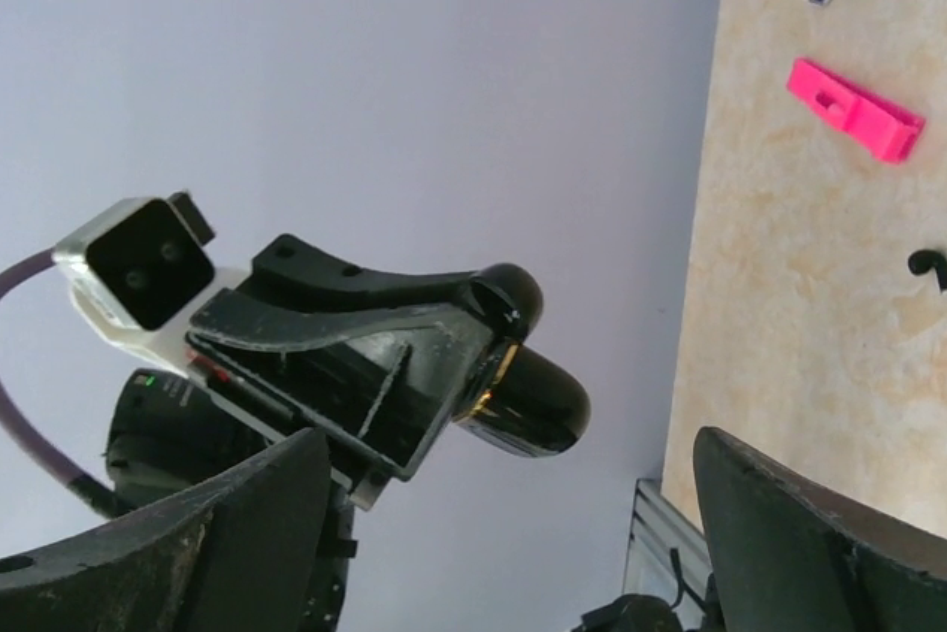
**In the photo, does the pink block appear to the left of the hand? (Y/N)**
N

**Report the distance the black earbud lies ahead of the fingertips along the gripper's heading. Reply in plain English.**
Along the tool axis, the black earbud sits beyond the tool tip by 20.3 cm.

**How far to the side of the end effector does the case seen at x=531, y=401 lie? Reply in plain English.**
Measured left/right from the fingertips, the case sits 0.4 cm to the right.

